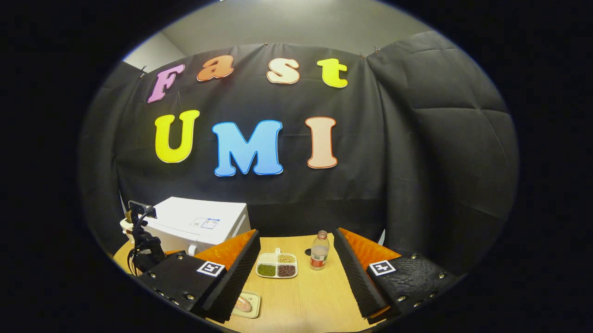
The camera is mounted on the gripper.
lens-to-surface at (214, 266) distance:
6.3 centimetres
distance camera to the bottle at (319, 250):
37.8 centimetres
range delta the surface at (359, 68) minus the surface at (278, 280):
29.1 centimetres
camera-to-surface at (336, 151) distance:
69.3 centimetres
nearer of the surface at (343, 80) and the surface at (236, 212):
The surface at (236, 212)
